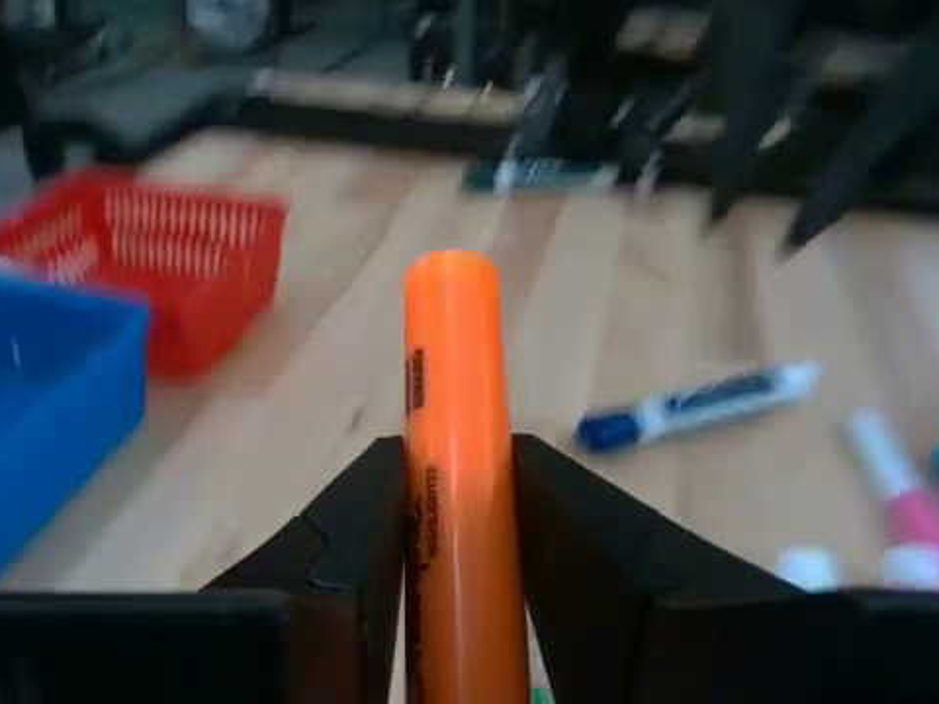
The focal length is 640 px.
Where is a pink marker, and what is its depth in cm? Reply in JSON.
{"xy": [918, 525], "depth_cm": 23.9}
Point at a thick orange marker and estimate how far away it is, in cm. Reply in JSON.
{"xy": [466, 607], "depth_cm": 8.6}
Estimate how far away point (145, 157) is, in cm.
55.1
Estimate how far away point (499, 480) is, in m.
0.093
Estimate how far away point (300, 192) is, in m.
0.503
